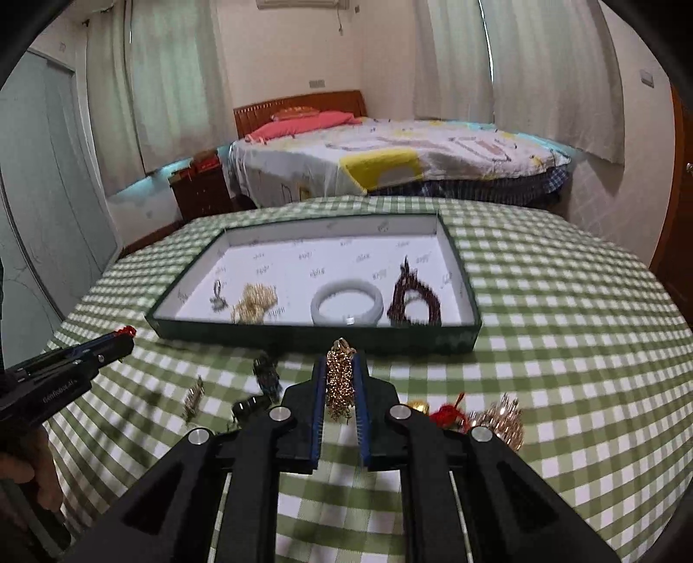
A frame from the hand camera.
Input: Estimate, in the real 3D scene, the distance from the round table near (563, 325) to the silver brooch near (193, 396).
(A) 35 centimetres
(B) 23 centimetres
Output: A
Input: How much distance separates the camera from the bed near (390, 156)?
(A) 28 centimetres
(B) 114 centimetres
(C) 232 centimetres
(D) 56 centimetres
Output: D
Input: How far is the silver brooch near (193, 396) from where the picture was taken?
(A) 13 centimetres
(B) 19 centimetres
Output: B
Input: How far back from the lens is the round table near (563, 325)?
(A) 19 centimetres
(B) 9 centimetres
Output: A
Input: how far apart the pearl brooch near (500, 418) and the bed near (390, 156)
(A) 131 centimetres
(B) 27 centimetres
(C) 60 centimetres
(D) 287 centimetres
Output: C
